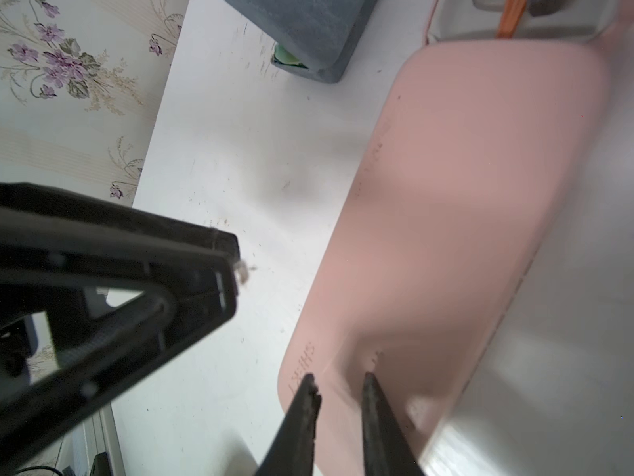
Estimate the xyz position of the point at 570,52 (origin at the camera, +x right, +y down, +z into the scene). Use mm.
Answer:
(74, -50, 73)

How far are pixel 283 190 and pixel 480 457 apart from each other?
165 mm

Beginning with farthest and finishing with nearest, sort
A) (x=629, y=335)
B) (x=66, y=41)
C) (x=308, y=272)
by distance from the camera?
(x=66, y=41) → (x=308, y=272) → (x=629, y=335)

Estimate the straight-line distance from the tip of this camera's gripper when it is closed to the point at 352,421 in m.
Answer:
0.02

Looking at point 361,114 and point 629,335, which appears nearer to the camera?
point 629,335

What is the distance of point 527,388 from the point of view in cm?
8.8

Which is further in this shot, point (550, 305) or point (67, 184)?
point (67, 184)

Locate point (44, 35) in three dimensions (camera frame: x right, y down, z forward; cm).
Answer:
(-36.2, -25.1, 37.5)

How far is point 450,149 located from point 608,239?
55mm

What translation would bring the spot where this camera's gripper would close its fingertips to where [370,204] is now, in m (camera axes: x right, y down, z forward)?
(0.016, -0.063, 0.013)

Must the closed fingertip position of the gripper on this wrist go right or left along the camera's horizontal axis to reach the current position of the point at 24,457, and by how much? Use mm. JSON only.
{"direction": "left", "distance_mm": 66}

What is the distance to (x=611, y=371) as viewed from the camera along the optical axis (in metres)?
0.08

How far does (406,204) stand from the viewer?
0.10 meters

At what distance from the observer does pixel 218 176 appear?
0.26 m

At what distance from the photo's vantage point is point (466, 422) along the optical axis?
0.10 metres

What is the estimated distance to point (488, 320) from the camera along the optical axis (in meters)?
0.08

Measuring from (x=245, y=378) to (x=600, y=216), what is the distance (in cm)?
20.4

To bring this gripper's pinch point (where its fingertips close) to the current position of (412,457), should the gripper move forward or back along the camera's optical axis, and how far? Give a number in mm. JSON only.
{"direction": "back", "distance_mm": 35}

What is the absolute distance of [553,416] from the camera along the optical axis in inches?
3.28

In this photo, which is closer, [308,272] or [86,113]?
[308,272]

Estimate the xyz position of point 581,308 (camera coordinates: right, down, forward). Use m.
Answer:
(0.086, 0.021, 0.081)

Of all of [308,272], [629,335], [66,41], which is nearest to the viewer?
[629,335]

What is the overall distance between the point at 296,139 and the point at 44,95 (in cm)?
43.8

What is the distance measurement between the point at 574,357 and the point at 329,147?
0.14m

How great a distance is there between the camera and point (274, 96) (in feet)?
0.70

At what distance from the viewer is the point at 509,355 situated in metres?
0.09

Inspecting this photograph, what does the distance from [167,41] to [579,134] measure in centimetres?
56.4
